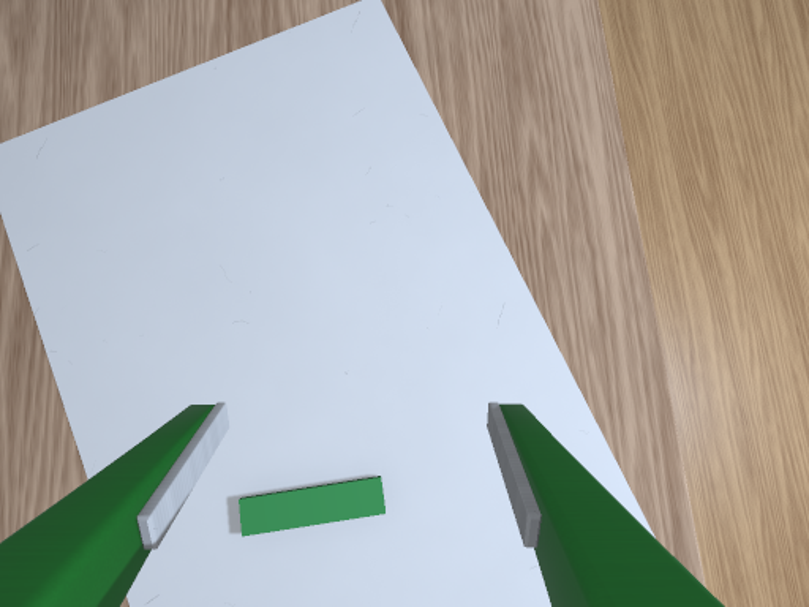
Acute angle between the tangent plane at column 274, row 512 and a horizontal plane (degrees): 0
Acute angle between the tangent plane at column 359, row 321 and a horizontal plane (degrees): 0
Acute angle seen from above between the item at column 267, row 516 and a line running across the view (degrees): 8
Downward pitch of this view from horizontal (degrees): 80
